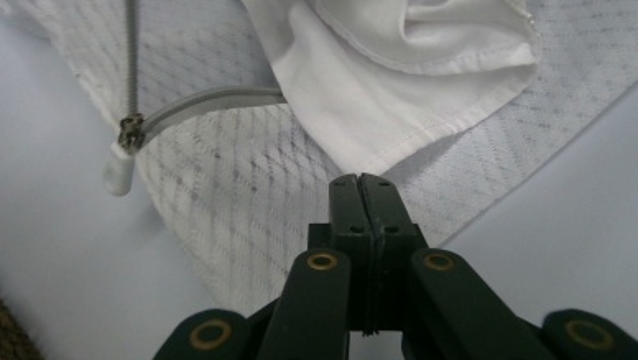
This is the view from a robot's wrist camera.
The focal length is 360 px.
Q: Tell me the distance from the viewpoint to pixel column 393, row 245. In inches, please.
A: About 2.8 inches
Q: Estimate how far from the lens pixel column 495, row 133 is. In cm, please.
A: About 12.7 centimeters
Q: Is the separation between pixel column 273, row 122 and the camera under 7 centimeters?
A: No
